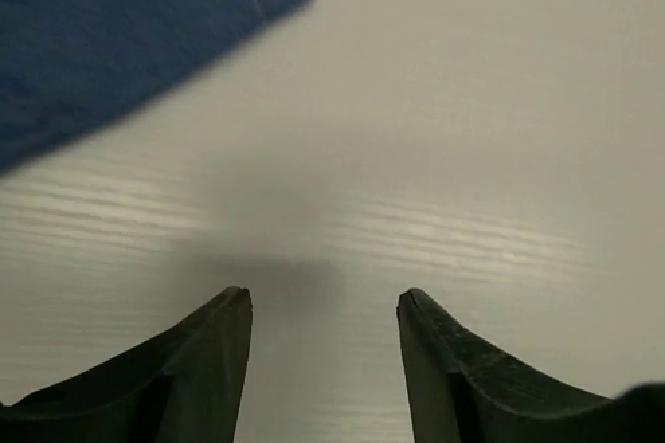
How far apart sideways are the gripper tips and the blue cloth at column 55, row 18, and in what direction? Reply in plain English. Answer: About 0.081 meters to the left, I think.
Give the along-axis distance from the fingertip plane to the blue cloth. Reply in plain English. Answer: About 0.070 meters along the axis.
